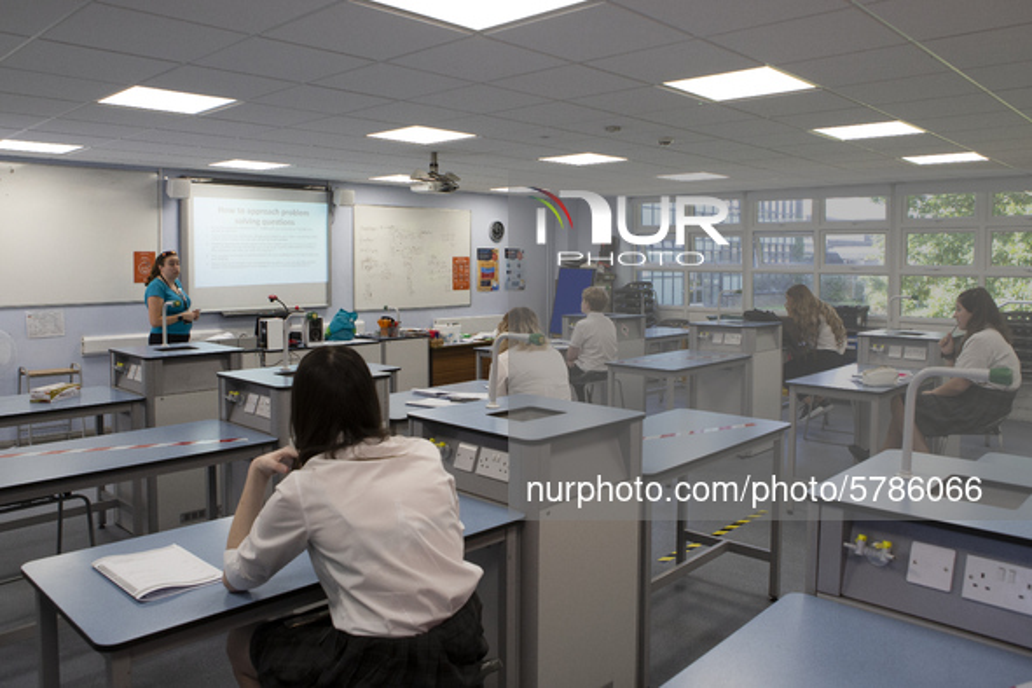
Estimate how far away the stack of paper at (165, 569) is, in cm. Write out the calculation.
Endpoints: (92, 562), (221, 577)
Actual size ≈ 32.0 cm
Size in pixels = √((221 - 92)² + (577 - 562)²) = 130 px
Focal length ≈ 750 px
Distance = focal length · actual size / size in pixels = 750 · 32.0 / 130 = 184.6 cm
